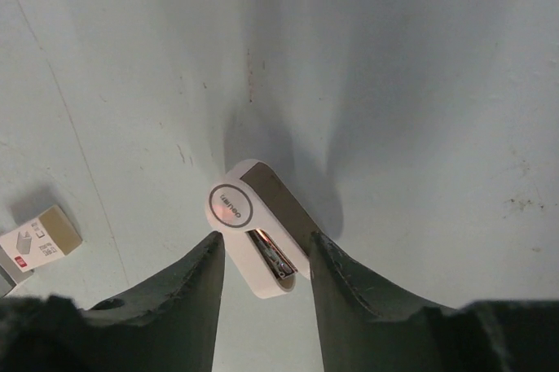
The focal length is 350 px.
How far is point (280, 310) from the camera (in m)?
0.201
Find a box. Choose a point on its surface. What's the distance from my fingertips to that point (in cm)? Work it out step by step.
Where the fingertips would meet: at (265, 238), depth: about 14.9 cm
Box: at (44, 239), depth: about 22.0 cm
Ahead = object depth - fingertip depth = 22.0 - 14.9 = 7.1 cm
Right of the fingertips: about -14.0 cm
Down from the fingertips: about 1.0 cm
Total distance = sqrt(ahead^2 + right^2 + down^2) = sqrt(7.1^2 + (-14.0)^2 + 1.0^2) = 15.7 cm
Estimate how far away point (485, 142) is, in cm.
13.4
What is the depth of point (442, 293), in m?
0.164
